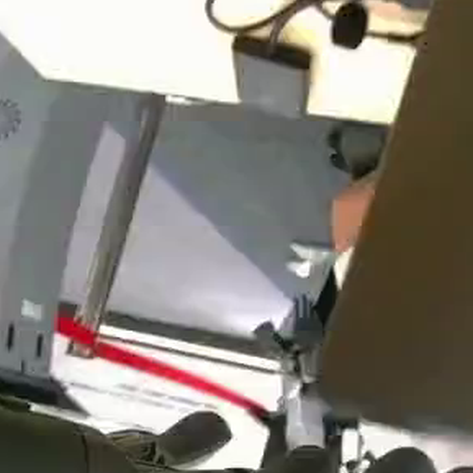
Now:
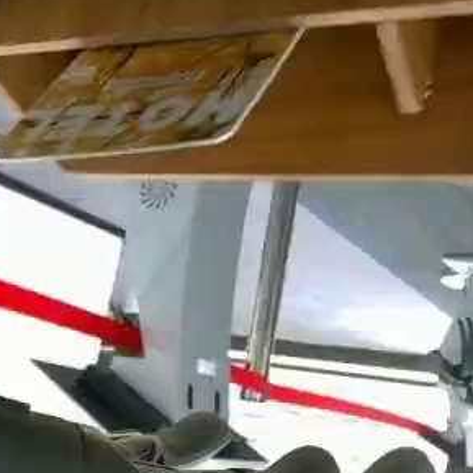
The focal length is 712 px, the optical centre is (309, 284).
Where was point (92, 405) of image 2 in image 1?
out of view
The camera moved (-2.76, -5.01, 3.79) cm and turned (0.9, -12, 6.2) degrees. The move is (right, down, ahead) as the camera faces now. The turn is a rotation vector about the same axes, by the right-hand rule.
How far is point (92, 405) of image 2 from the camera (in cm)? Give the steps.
Match in image 1: out of view, so can't triangulate
Estimated depth ≈ 127.2 cm
